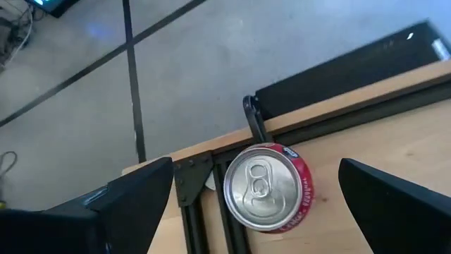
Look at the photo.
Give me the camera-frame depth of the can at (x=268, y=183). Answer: Maybe 15.0 centimetres.
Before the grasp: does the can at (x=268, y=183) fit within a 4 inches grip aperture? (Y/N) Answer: Y
